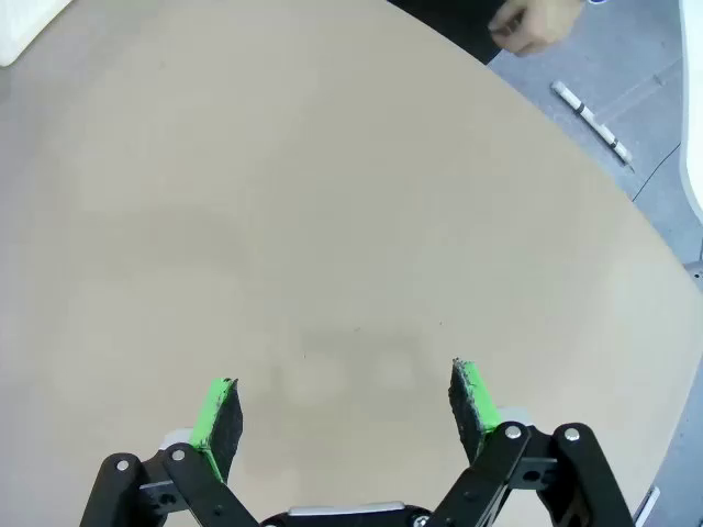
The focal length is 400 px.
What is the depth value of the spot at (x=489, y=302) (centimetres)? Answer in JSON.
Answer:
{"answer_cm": 28.3}
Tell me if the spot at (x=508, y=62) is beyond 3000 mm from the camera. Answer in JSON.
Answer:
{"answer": false}
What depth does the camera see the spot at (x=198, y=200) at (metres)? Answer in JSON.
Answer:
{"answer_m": 0.257}
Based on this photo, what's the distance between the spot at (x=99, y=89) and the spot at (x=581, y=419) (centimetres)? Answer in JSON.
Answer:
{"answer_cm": 49.6}
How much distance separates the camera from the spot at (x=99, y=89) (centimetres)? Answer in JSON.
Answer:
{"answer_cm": 25.3}
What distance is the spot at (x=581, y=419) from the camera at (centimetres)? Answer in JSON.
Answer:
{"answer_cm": 28.4}
